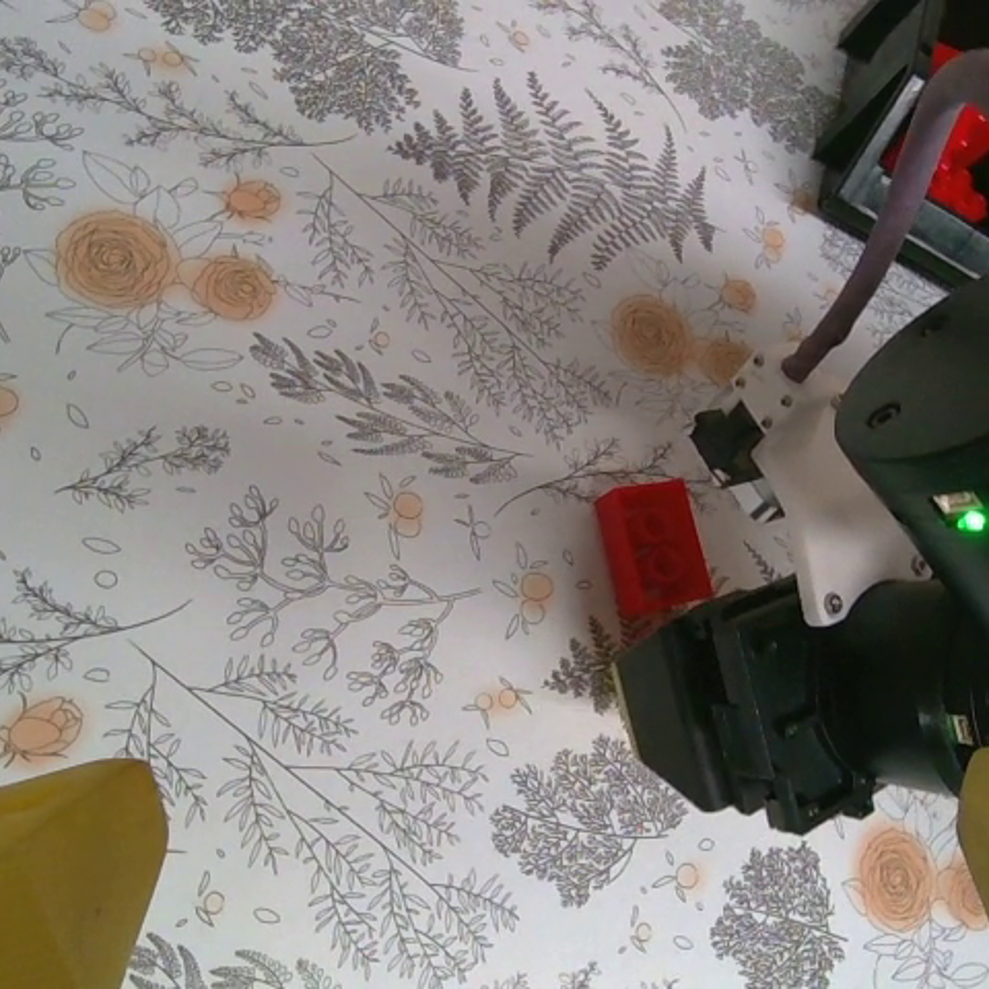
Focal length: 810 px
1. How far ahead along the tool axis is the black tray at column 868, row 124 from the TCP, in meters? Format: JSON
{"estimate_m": 0.361}
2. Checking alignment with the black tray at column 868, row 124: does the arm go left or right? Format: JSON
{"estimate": "right"}
